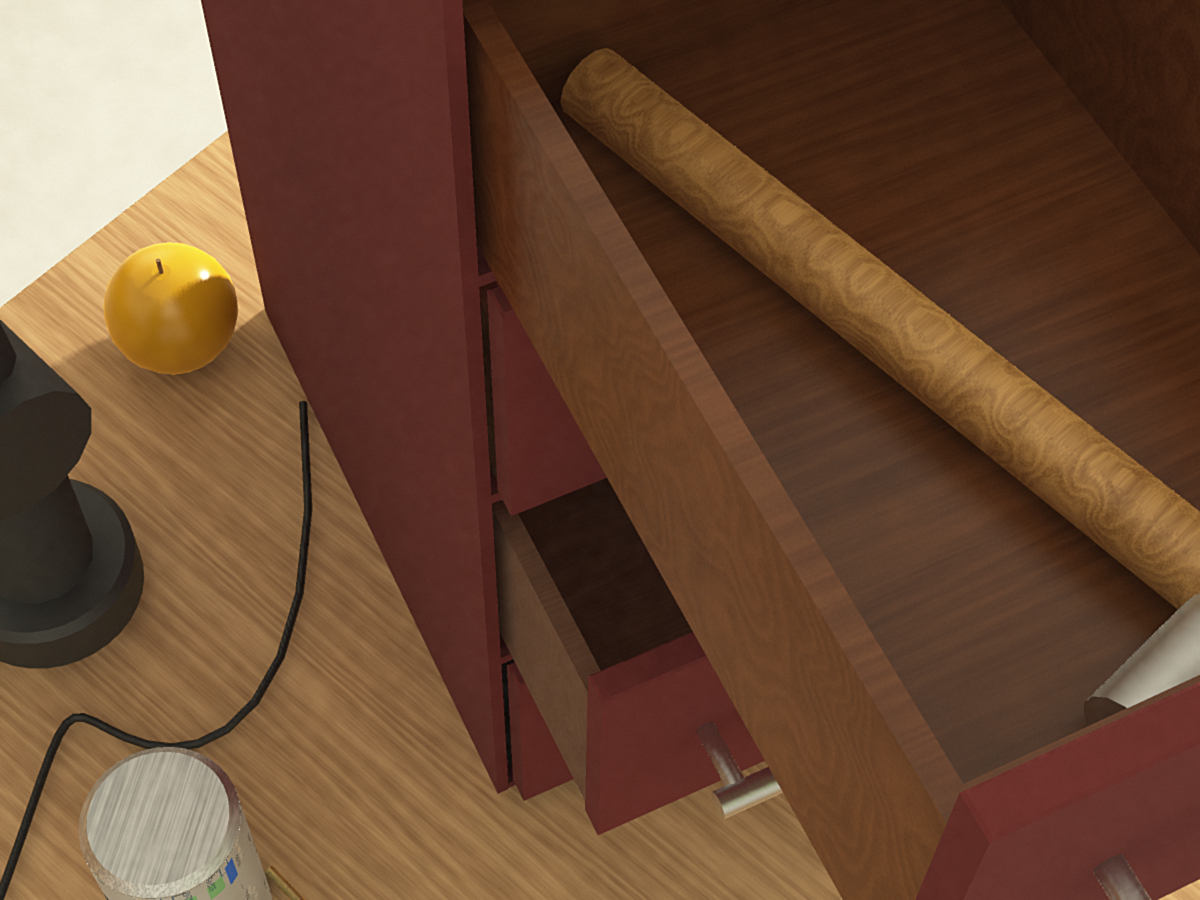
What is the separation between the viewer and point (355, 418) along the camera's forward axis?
0.972m

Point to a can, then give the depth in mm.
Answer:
[169,831], 854 mm

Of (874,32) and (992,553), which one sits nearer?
(992,553)

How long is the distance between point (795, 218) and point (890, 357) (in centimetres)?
5.2

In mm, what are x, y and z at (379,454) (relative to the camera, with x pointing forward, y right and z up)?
(944, -99, -2)

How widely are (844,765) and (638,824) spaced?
499 millimetres

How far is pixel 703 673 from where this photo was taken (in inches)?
29.49

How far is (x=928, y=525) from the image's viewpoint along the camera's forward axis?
60.2 centimetres

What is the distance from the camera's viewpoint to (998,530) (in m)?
0.602

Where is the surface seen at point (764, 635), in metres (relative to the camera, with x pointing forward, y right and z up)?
(0.523, 0.041, -0.046)

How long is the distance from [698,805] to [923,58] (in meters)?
0.425

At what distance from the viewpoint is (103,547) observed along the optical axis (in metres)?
1.022

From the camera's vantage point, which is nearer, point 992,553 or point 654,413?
point 654,413

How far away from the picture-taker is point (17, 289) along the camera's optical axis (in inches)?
88.60

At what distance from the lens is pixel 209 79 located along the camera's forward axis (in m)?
2.411

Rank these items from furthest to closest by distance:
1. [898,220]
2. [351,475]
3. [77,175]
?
[77,175] → [351,475] → [898,220]

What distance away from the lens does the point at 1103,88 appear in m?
0.671

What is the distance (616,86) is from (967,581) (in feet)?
0.626
